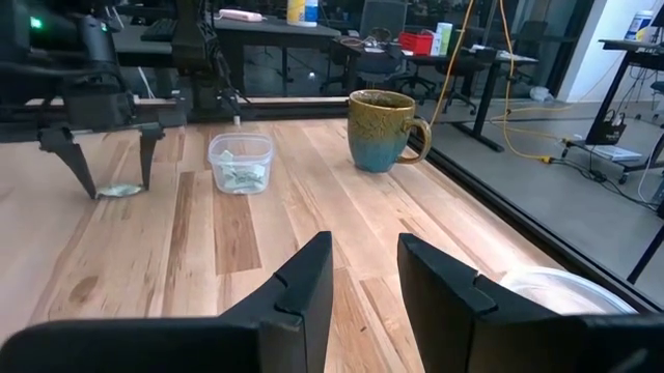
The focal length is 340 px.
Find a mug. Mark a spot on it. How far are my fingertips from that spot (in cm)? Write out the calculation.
Where the fingertips would meet: at (369, 245), depth ≈ 10.9 cm
Mug: at (381, 110), depth ≈ 47.4 cm
Ahead = object depth − fingertip depth = 47.4 − 10.9 = 36.5 cm
Right of the fingertips ≈ 5.2 cm
Down from the fingertips ≈ -12.8 cm
Distance = √(ahead² + right² + down²) = √(36.5² + 5.2² + (-12.8)²) = 39.0 cm
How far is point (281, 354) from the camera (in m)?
0.046
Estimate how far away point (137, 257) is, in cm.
33.2
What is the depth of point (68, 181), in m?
0.441
